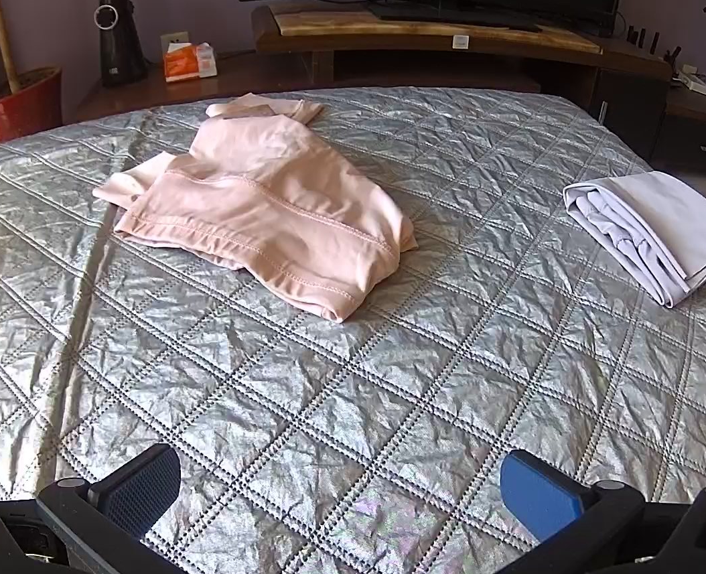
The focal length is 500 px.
Input: I need the actual distance from the spot at pixel (457, 41) to the spot at pixel (519, 553), not the on-screen one. (Unit: centimetres) No need to be exact. Leave out the unit.
Output: 115
Input: distance from camera to the spot at pixel (30, 31), in centimetres? No need to be exact. Leave out the unit.
Output: 116
Input: What's the distance from my viewpoint to the spot at pixel (457, 41), in centimetres? No need to be exact. Leave out the unit.
Output: 109
Input: Find how much deeper the spot at pixel (557, 267) is than the spot at pixel (519, 553) in this image. (Unit: centimetres) No need to be exact. Leave out the unit.
Output: 17
